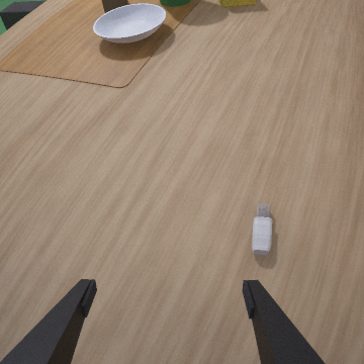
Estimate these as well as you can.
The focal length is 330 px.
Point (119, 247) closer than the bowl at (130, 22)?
Yep
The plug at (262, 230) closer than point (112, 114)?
Yep
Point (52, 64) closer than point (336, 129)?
Nope
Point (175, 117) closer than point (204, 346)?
Nope
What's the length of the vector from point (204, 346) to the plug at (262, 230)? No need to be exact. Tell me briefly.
11cm
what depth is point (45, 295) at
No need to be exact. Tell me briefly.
Estimated at 27cm.
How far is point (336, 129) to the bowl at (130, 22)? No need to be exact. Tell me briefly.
About 38cm, straight-line.
